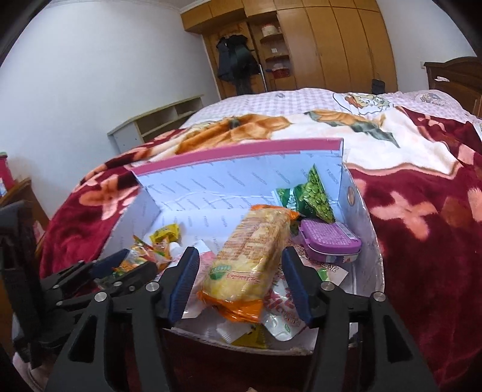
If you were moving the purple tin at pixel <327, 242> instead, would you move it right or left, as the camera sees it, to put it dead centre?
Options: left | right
left
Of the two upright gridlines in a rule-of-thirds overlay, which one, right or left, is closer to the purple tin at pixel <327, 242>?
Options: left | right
right
